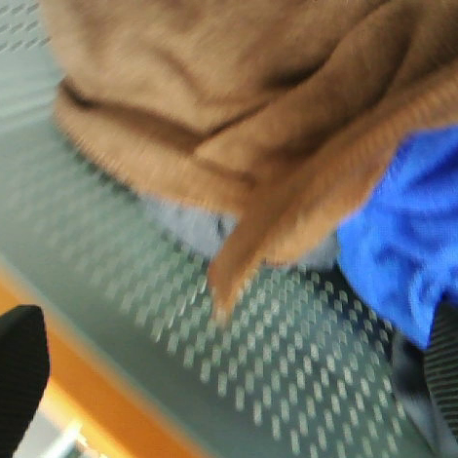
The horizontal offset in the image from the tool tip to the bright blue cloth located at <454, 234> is 9.6 cm right.
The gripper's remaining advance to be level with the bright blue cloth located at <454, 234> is 9.1 cm.
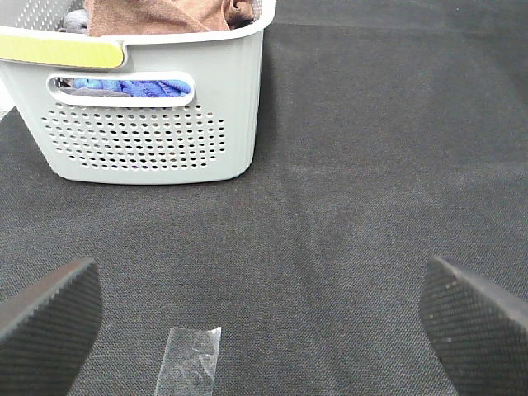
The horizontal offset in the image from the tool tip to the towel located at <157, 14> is 11.4 cm left.
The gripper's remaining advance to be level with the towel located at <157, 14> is 40.4 cm.
